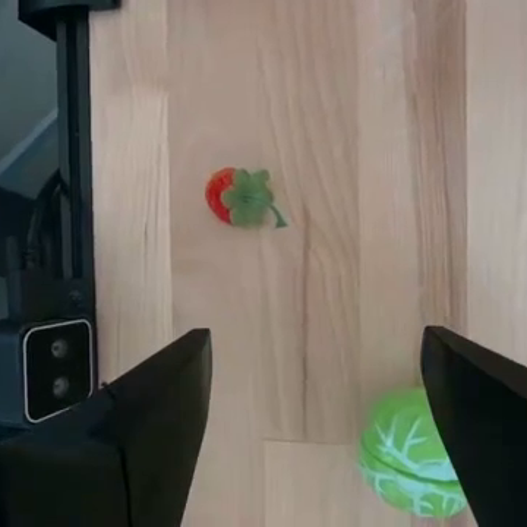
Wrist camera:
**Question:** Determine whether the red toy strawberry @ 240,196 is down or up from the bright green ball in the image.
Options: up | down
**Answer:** up

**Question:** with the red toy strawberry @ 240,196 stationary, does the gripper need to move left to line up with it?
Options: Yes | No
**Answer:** Yes

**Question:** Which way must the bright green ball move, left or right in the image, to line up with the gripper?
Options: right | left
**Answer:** left

